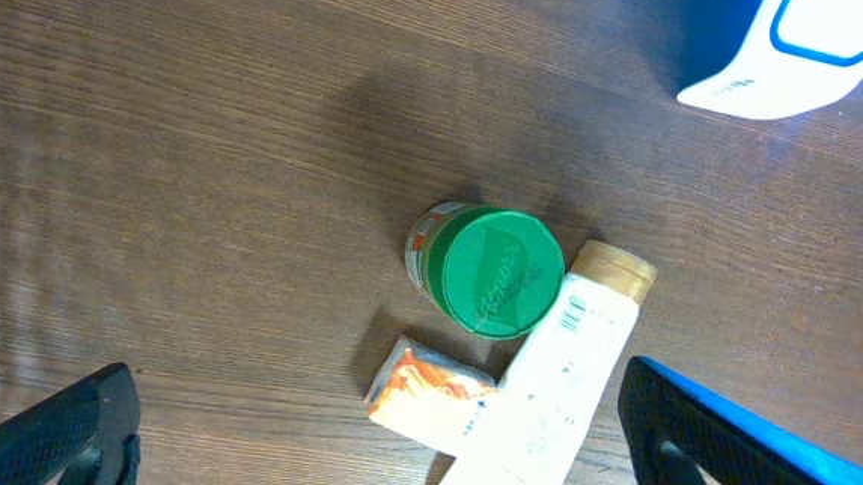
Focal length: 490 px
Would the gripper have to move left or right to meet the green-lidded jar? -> Right.
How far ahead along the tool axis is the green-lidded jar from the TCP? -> Roughly 0.138 metres.
